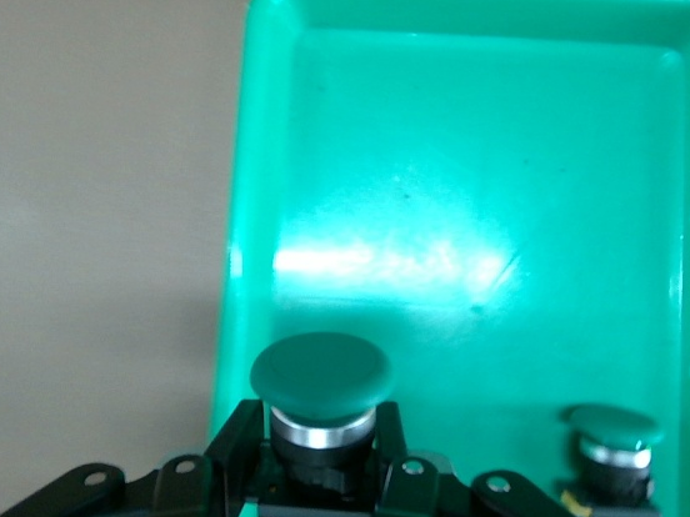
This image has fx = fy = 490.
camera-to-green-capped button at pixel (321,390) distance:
5 inches
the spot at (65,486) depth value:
4 inches
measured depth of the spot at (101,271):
10 inches
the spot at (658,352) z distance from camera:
10 inches
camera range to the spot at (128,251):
10 inches
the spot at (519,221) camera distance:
10 inches
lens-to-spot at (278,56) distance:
10 inches
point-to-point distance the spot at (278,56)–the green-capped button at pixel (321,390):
7 inches
